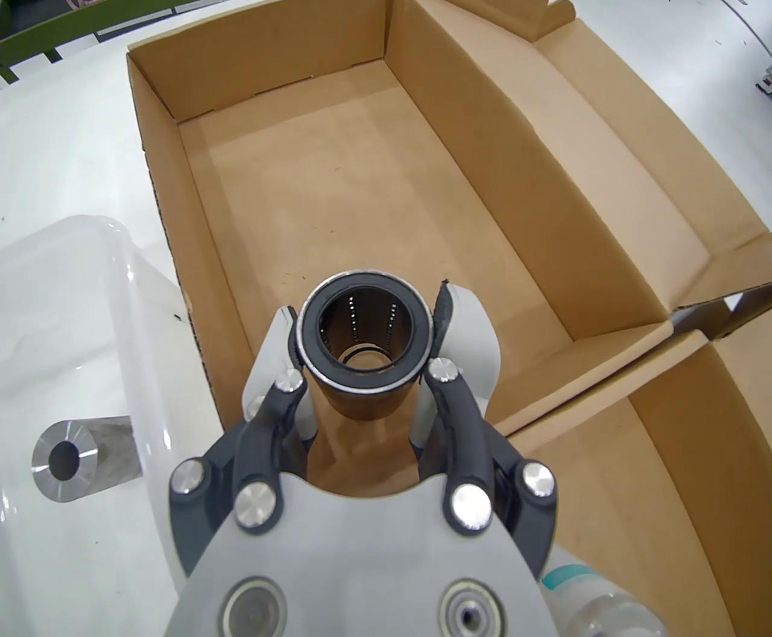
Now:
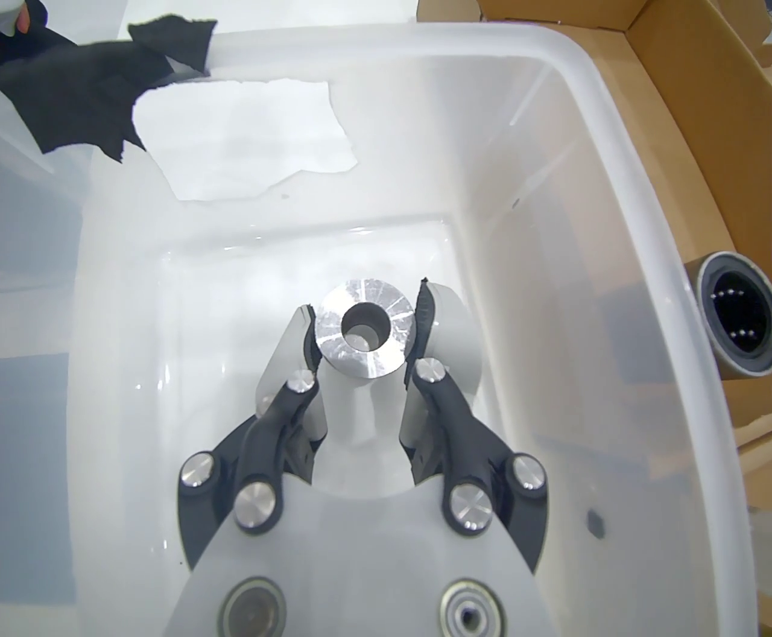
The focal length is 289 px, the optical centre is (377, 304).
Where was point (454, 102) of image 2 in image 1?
[72, 271]
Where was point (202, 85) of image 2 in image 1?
out of view
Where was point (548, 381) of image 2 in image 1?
hidden
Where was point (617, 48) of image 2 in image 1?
[374, 80]
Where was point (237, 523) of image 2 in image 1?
on the gripper
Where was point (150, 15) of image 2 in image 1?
out of view
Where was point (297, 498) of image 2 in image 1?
on the gripper
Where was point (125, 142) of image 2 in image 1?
out of view
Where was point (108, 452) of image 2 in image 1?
out of view
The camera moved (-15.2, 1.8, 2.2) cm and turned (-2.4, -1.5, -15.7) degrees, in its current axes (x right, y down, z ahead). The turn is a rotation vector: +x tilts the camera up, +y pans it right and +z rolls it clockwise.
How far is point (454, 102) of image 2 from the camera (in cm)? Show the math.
Same point in image 1: (72, 271)
Lens distortion: too large to triangulate
Estimated depth: about 10.2 cm
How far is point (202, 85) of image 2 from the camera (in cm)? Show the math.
Same point in image 1: out of view, so can't triangulate
Estimated depth: about 8.2 cm
